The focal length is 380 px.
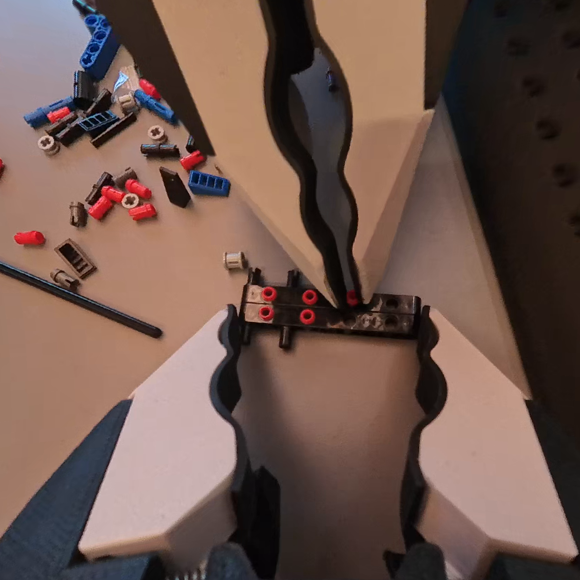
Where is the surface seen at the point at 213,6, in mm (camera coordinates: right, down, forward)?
(-16, -63, 102)

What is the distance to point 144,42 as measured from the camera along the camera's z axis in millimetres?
109

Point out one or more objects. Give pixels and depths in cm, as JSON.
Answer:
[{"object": "black beam assembly", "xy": [366, 320], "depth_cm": 14.3}, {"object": "long black axle", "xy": [60, 293], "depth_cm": 16.7}, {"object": "counter", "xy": [2, 363], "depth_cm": 16.2}, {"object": "small grey bush", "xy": [233, 260], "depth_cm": 16.2}]

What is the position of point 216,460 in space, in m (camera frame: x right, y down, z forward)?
(-0.014, 0.035, 0.072)

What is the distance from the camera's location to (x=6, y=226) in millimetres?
189

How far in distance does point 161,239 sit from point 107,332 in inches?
1.81

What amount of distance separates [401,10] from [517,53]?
0.370 feet

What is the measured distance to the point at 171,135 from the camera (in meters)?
0.200

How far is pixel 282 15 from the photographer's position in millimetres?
109

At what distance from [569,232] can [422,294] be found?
0.057 meters

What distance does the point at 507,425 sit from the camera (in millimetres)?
74

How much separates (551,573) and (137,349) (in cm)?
15.1

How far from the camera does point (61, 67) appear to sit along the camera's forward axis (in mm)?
223

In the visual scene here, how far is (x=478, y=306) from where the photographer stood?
0.147 m

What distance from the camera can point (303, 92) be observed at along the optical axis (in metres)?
0.201
